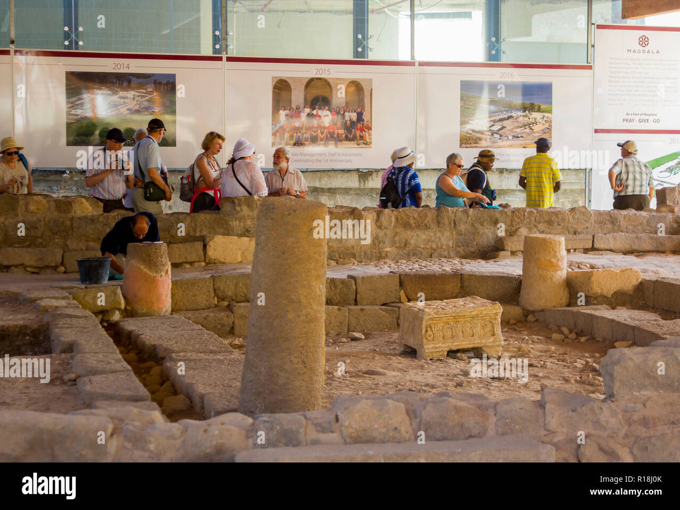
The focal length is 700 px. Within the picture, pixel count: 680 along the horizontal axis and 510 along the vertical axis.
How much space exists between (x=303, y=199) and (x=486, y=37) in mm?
9486

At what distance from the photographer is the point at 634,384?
3.87 metres

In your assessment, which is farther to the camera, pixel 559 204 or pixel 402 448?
pixel 559 204

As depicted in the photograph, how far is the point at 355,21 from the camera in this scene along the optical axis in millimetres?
12117

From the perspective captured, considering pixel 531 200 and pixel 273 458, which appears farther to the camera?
pixel 531 200

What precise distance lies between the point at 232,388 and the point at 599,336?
4.80m

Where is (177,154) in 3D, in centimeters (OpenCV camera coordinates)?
(-275, -169, 1177)

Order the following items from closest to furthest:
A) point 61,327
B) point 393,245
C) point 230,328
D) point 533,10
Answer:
point 61,327
point 230,328
point 393,245
point 533,10

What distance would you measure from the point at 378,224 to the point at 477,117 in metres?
3.38

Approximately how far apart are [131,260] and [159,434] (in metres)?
4.66

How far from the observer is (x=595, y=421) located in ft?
12.3

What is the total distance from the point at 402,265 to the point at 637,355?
20.2 ft

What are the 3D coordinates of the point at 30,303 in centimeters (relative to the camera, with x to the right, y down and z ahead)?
(-315, 49, 709)

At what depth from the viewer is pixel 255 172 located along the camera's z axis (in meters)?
9.50

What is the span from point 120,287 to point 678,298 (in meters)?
6.47

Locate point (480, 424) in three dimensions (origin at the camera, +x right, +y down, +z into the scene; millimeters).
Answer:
(743, 894, 3670)

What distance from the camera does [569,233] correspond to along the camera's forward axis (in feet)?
36.9

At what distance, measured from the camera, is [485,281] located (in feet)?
30.3

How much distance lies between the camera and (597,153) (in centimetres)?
1291

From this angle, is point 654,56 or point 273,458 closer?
point 273,458

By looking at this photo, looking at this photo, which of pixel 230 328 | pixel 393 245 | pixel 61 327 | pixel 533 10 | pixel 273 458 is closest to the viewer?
pixel 273 458

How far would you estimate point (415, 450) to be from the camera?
10.9 ft

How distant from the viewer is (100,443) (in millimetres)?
3189
